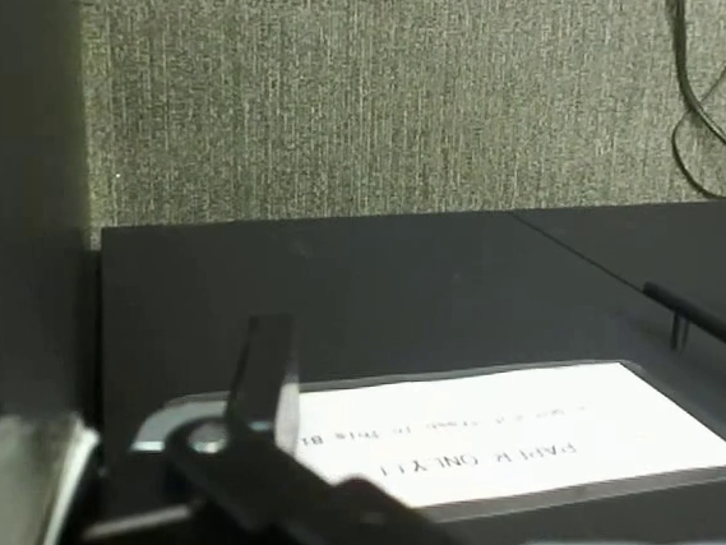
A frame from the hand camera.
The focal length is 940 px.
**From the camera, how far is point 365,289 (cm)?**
roughly 70.4 cm

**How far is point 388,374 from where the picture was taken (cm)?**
roughly 55.6 cm

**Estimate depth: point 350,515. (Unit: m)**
roughly 0.093 m

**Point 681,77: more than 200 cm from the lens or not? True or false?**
false

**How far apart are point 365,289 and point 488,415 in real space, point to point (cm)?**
roughly 22.0 cm

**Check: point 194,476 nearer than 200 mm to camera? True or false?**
true

